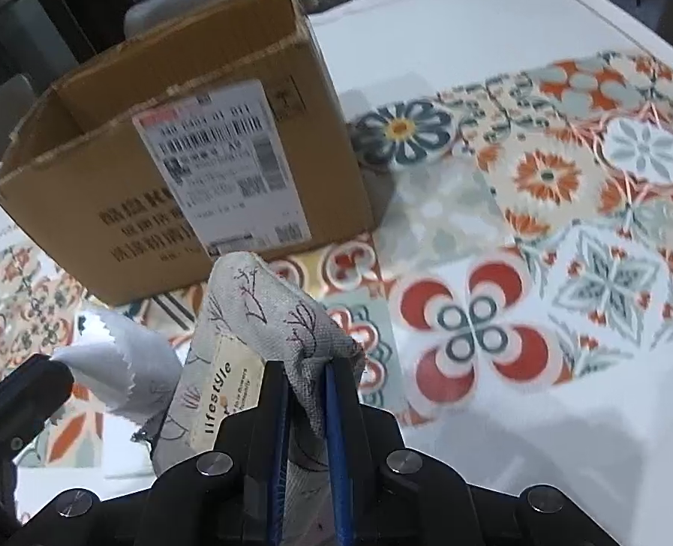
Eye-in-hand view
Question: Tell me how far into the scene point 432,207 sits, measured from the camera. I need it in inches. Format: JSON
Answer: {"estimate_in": 12.7}

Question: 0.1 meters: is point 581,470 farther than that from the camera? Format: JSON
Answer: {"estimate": true}

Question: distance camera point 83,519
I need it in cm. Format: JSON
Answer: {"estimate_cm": 6.0}

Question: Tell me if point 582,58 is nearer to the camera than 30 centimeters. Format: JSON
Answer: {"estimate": false}

